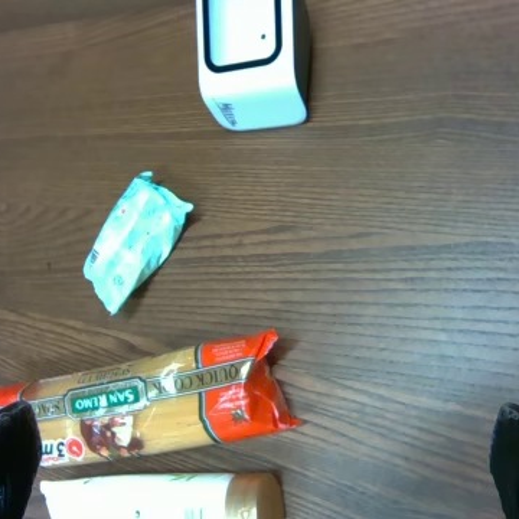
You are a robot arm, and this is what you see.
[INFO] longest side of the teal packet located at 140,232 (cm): 11.9
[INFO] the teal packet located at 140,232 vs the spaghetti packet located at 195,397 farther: teal packet
